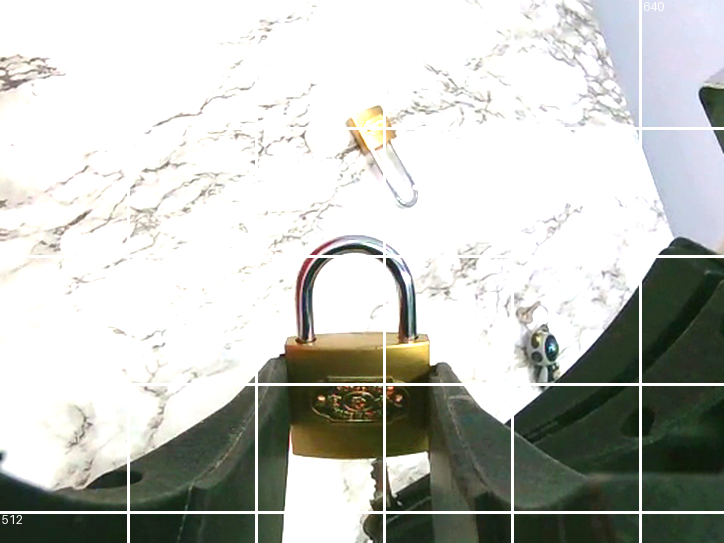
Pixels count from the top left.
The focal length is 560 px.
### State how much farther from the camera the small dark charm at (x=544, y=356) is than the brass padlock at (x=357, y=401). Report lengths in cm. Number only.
28.8

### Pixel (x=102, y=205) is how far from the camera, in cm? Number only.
29.3

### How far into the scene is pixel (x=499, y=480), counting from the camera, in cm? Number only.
7.2

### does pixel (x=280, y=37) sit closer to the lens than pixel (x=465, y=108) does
Yes.

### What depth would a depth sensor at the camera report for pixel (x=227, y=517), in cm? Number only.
7.9

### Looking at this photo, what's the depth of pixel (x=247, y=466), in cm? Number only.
8.9

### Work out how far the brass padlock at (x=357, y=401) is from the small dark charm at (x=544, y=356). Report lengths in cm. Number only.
32.3

